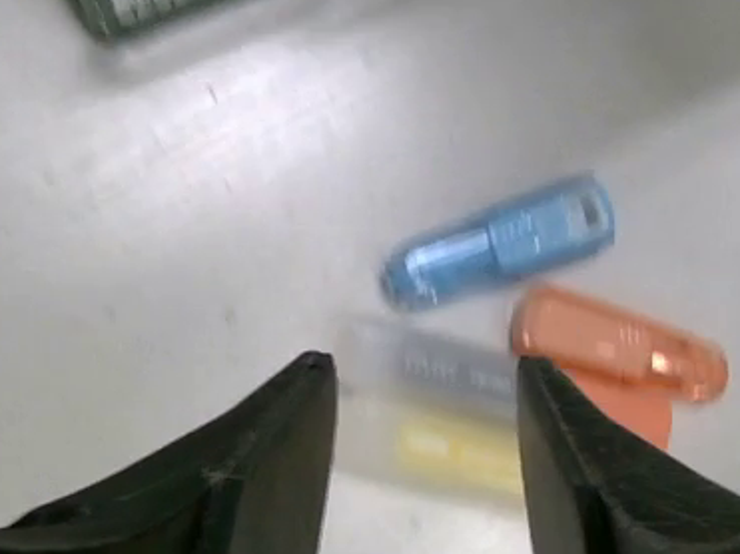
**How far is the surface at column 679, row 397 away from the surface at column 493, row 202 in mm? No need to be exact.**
98 mm

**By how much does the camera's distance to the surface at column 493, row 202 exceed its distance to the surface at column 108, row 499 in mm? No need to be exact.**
191 mm

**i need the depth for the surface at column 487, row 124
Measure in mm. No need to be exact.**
277 mm

